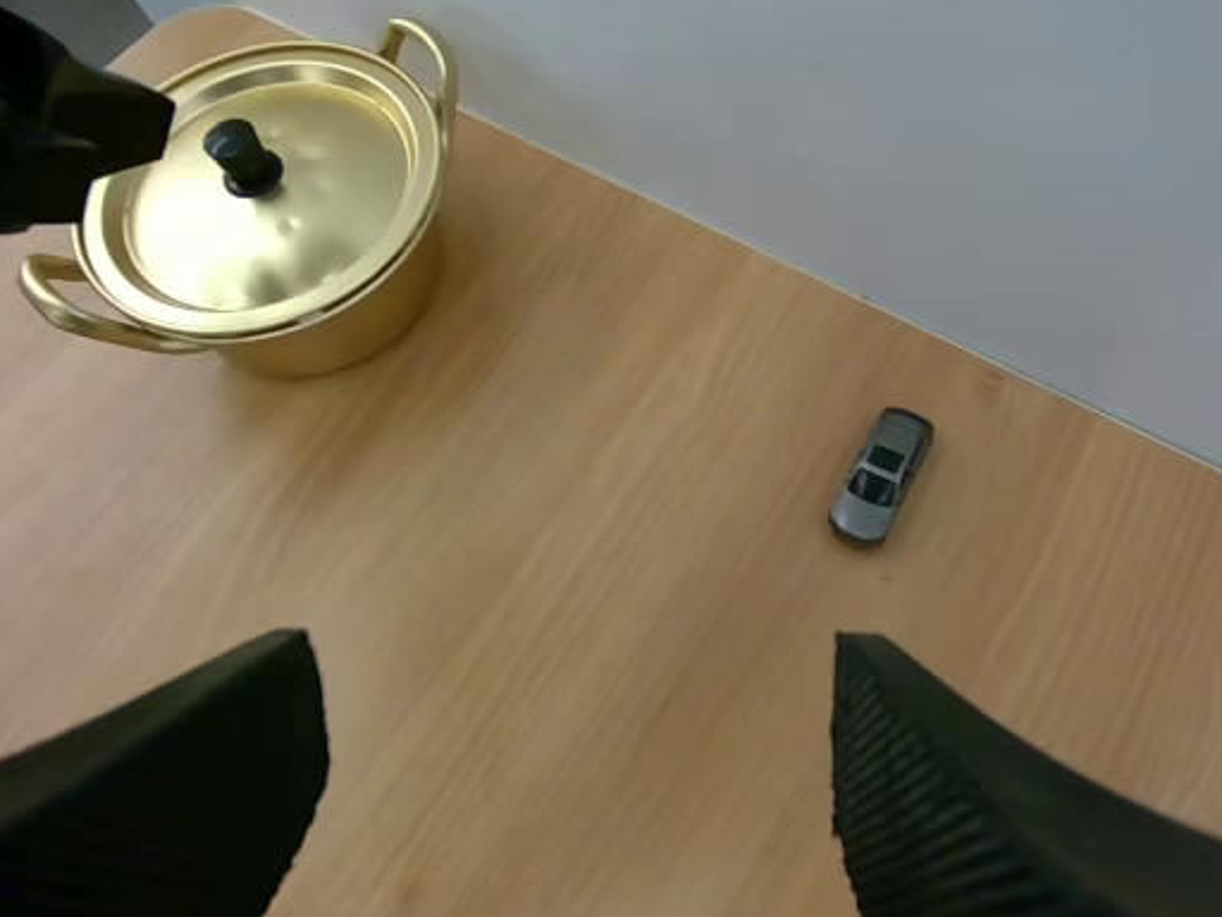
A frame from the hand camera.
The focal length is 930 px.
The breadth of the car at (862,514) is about 2.6 cm.
